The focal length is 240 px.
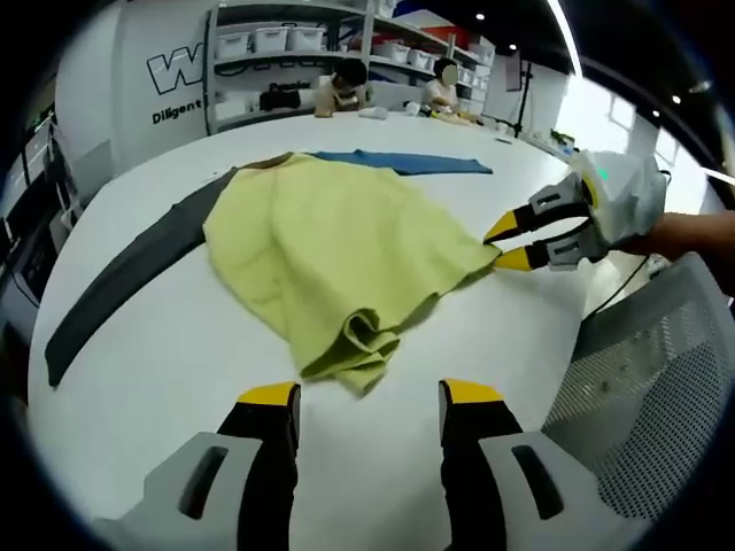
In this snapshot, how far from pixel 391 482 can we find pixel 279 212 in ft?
0.859

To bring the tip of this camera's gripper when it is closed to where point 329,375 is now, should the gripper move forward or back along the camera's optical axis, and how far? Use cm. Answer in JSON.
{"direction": "forward", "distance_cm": 2.3}

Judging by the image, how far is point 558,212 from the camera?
18.8cm

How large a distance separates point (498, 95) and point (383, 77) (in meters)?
2.506

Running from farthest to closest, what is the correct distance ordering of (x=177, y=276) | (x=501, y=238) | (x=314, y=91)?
(x=314, y=91) → (x=501, y=238) → (x=177, y=276)

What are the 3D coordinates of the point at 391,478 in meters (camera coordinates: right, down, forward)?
(0.010, 0.114, 0.102)

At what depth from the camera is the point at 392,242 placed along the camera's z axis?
0.220 metres

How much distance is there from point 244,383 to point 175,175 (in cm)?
56.1

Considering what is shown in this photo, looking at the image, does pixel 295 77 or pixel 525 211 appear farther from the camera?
pixel 295 77

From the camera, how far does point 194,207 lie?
278mm

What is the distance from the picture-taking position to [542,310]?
20.0 centimetres

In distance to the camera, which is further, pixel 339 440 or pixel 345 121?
pixel 345 121

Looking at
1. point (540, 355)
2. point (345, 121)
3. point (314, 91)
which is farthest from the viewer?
point (314, 91)

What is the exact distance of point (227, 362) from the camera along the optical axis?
0.465 ft

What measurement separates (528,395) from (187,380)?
249 mm

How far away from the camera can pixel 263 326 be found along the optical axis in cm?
16.7

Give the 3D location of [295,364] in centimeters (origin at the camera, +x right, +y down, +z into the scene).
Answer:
(-5.1, 5.9, 14.9)

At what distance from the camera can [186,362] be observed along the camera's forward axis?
0.133 metres

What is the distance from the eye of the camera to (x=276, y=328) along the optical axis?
165 mm

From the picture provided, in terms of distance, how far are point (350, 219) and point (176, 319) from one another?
20.0 cm

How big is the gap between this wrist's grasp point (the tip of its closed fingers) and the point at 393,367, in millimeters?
37

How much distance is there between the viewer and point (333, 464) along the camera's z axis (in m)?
0.106

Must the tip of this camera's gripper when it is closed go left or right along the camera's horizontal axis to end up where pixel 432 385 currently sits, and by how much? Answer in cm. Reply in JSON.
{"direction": "right", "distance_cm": 4.2}

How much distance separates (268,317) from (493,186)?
46.4 cm

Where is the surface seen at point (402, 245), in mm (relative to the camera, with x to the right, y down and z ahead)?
(27, -27, 216)

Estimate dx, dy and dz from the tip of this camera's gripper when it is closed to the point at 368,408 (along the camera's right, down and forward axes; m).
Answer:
(0.000, 0.030, 0.009)

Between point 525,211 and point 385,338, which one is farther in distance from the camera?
point 525,211
